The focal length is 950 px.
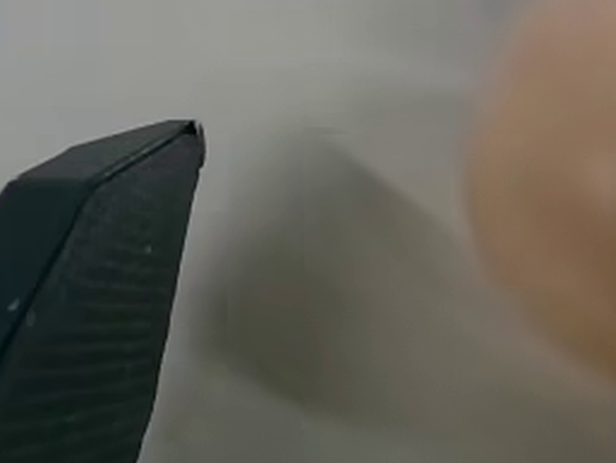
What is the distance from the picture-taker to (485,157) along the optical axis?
9.2cm

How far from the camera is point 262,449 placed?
0.096 m

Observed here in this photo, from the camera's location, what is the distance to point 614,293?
84 mm

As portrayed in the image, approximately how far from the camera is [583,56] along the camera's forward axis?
3.31 inches

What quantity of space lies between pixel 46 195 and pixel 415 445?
4.3 cm

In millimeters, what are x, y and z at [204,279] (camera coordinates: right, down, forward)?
(-11, 5, 111)

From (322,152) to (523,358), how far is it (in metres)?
0.038

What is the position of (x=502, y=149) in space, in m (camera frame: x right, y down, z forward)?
(0.019, -0.008, 0.090)

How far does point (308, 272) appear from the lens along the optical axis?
11.0cm

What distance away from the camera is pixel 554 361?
0.099 metres

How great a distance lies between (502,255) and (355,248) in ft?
0.077

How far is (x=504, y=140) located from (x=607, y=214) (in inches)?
0.51

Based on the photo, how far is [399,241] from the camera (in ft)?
0.368

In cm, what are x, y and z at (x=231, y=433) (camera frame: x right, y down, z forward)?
(-0.7, 1.9, 9.7)

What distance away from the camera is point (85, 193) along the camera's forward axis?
0.251ft

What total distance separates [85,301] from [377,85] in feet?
0.212

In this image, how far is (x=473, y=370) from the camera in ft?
0.328
